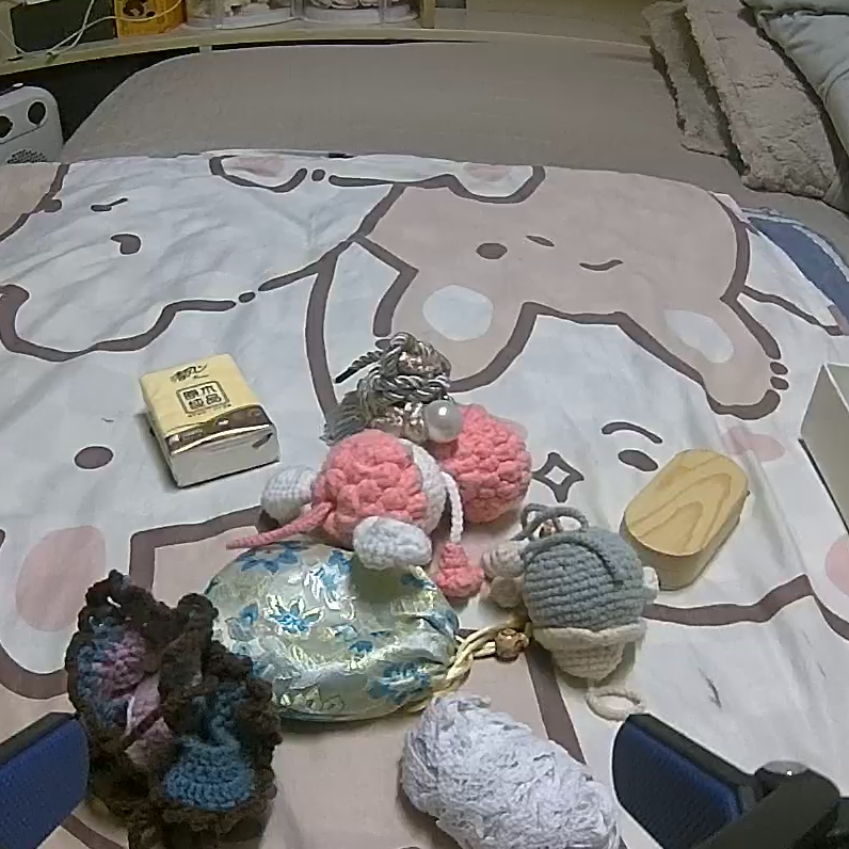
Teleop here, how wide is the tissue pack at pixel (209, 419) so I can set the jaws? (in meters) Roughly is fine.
0.06 meters

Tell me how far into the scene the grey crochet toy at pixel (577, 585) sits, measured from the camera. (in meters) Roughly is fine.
0.29 meters

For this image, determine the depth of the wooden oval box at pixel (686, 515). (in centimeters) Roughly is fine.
35 centimeters

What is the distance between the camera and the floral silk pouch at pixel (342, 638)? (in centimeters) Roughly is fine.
29 centimeters

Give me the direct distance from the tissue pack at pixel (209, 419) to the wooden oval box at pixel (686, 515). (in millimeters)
236 millimeters

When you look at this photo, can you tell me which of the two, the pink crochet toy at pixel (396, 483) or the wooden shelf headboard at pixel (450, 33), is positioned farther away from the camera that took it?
the wooden shelf headboard

